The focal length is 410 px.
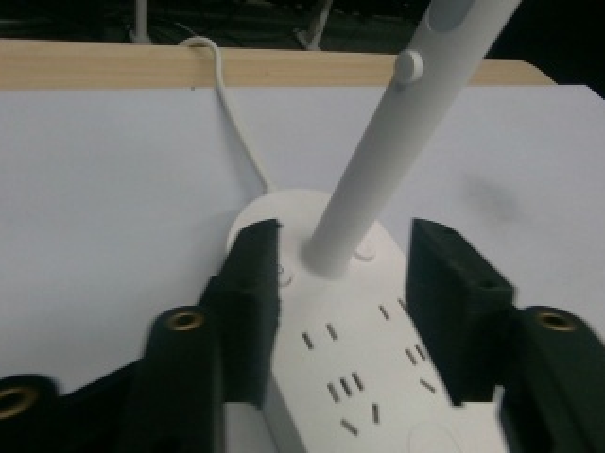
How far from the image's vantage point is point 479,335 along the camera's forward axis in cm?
7.4

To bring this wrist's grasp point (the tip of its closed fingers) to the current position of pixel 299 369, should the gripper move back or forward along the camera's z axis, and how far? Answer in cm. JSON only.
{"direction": "forward", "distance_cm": 5.6}

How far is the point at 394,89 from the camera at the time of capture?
0.13 metres

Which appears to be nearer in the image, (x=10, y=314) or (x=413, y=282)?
(x=413, y=282)

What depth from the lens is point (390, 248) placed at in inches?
8.99

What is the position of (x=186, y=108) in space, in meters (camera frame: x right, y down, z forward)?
(-0.084, -0.086, 0.298)

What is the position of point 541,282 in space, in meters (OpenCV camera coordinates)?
(0.175, 0.041, 0.296)

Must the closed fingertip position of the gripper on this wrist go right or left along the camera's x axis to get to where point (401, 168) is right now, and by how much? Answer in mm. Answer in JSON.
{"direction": "right", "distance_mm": 25}

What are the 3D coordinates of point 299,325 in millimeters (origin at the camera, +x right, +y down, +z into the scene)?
(-1, 44, 182)

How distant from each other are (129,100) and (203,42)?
5.00 inches

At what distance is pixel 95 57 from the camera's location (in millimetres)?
337

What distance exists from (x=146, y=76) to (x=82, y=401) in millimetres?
332

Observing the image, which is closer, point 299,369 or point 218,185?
point 299,369

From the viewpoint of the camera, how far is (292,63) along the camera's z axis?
1.376 feet

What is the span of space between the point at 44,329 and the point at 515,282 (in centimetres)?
28.6

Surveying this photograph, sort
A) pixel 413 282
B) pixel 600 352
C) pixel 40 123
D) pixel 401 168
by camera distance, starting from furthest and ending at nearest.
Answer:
1. pixel 40 123
2. pixel 401 168
3. pixel 413 282
4. pixel 600 352

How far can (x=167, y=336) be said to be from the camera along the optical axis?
0.06 metres

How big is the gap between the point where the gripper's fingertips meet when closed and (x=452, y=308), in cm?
4.0

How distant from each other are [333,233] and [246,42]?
1.67 m

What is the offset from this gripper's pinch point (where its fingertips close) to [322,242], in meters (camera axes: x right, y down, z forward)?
(-0.002, 0.000, 0.076)

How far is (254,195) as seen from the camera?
10.45 inches

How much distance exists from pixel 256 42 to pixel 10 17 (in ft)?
2.74

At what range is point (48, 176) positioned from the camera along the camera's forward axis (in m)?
0.23

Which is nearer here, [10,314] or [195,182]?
[10,314]

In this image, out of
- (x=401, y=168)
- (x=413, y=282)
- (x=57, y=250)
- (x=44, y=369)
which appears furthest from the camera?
(x=57, y=250)

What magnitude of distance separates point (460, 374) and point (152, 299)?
16.4cm

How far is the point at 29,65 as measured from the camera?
0.31m
